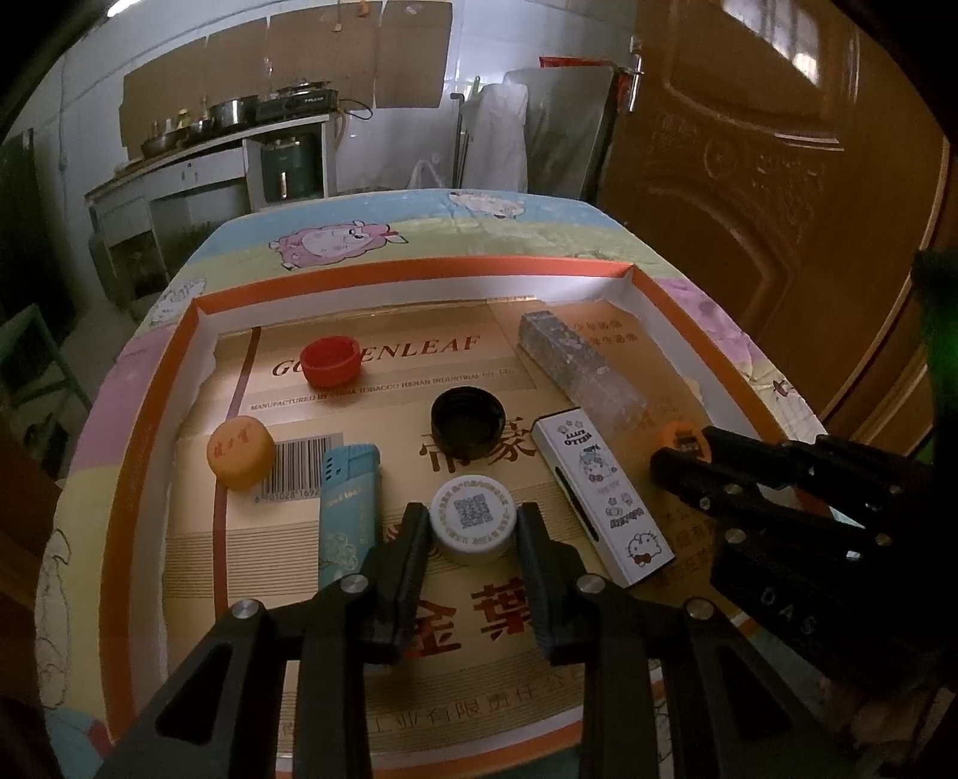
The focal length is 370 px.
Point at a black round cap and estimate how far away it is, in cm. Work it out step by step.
Pixel: (467, 417)
Edges: (431, 423), (504, 423)
Size in pixels = 504 - 431 = 73 px
Actual size ≈ 2.9 cm
Distance from the camera = focal length · actual size / size in pixels = 370 · 2.9 / 73 = 14.7 cm
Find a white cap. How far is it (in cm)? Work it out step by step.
Pixel: (470, 512)
Edges: (458, 476), (489, 559)
Size in pixels = √((489 - 458)² + (559 - 476)²) = 89 px
Actual size ≈ 3.0 cm
Distance from the camera = focal length · actual size / size in pixels = 370 · 3.0 / 89 = 12.5 cm
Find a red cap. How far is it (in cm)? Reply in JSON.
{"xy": [330, 361], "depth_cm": 16.9}
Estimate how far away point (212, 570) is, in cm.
10.2
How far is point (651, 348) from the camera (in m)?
0.215
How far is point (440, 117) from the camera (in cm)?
136.5
